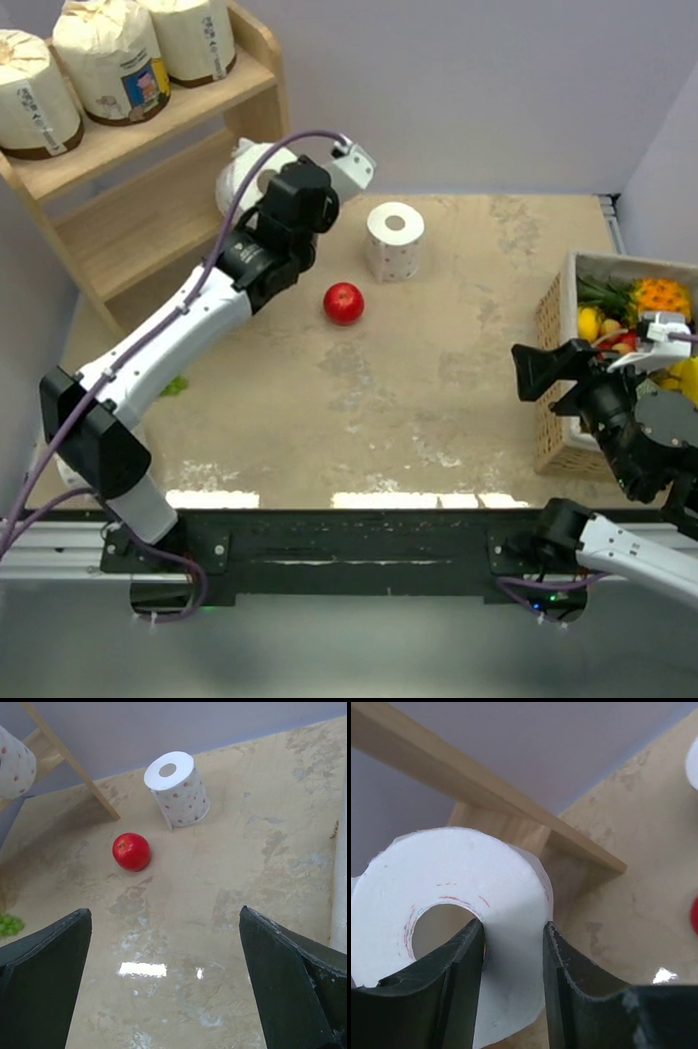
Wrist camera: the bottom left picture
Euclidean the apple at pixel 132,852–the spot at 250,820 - 245 mm.
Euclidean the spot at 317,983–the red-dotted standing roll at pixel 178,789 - 508 mm.
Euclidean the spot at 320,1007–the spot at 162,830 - 599 mm.
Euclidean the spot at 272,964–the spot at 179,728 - 721 mm.
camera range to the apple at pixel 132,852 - 567 mm.
